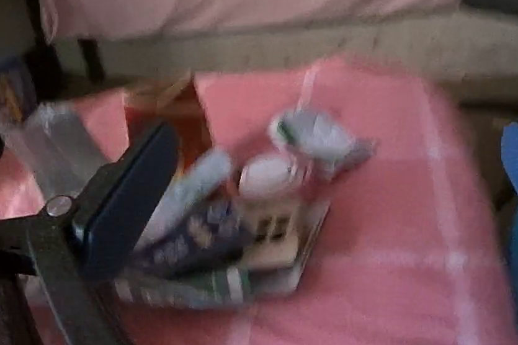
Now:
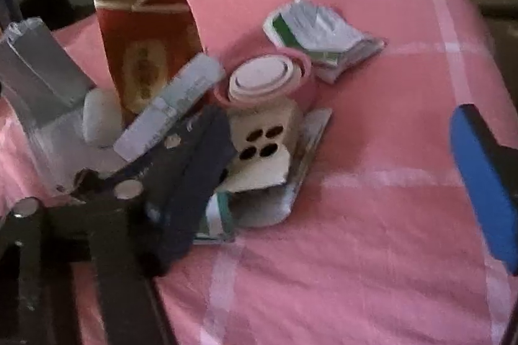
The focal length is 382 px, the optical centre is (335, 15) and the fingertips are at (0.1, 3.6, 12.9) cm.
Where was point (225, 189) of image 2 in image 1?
[243, 266]
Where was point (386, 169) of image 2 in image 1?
[377, 251]
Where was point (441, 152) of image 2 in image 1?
[423, 239]
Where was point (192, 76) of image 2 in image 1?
[207, 169]
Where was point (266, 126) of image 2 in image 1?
[274, 216]
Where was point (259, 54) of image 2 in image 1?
[265, 152]
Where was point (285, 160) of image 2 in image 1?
[294, 245]
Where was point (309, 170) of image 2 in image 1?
[312, 252]
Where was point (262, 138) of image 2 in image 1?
[271, 226]
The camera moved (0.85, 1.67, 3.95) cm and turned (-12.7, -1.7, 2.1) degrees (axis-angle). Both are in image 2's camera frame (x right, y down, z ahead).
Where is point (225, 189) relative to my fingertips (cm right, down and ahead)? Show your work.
In image 1: (243, 266)
Lens distortion: too large to triangulate
Depth ≈ 13.9 cm
Right of the camera ≈ -4.5 cm
Down from the camera ≈ 7.1 cm
From the fingertips = (right, down, depth) - fingertips = (-4.5, 7.1, 13.9) - (0.1, 3.6, 12.9) = (-4.6, 3.5, 1.0) cm
Between the fingers? no
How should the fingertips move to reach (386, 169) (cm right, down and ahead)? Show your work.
In image 1: (377, 251)
Lens distortion: too large to triangulate
Depth ≈ 16.2 cm
Right of the camera ≈ 2.3 cm
Down from the camera ≈ 6.9 cm
From the fingertips = (right, down, depth) - fingertips = (2.3, 6.9, 16.2) - (0.1, 3.6, 12.9) = (2.2, 3.3, 3.3) cm
Between the fingers? no
